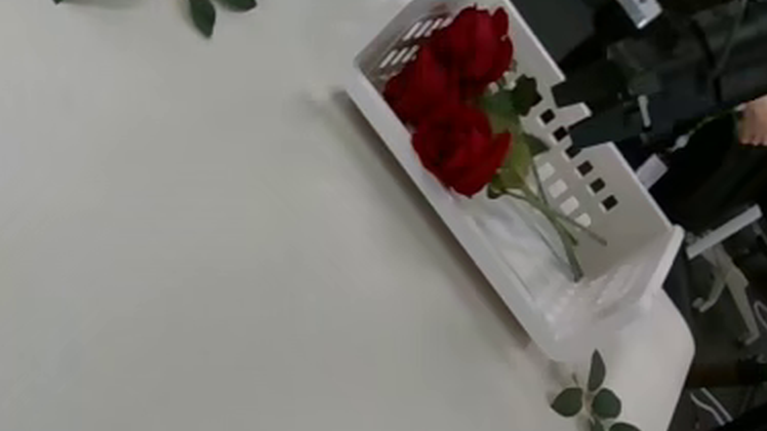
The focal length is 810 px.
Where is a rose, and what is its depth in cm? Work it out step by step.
Pixel: (423, 85)
Opposite edges: (394, 108), (445, 70)
Apparent size = sqrt((445 - 394)^2 + (108 - 70)^2) = 64 px
Actual size ≈ 6.1 cm
Distance = focal length * actual size / apparent size = 810 * 6.1 / 64 = 77.2 cm
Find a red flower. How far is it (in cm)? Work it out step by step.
Pixel: (464, 148)
Opposite edges: (427, 120), (494, 173)
Apparent size = sqrt((494 - 427)^2 + (173 - 120)^2) = 85 px
Actual size ≈ 8.2 cm
Distance = focal length * actual size / apparent size = 810 * 8.2 / 85 = 78.1 cm
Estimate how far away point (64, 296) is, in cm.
44.2
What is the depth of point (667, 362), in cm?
103.0
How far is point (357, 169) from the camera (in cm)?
72.7
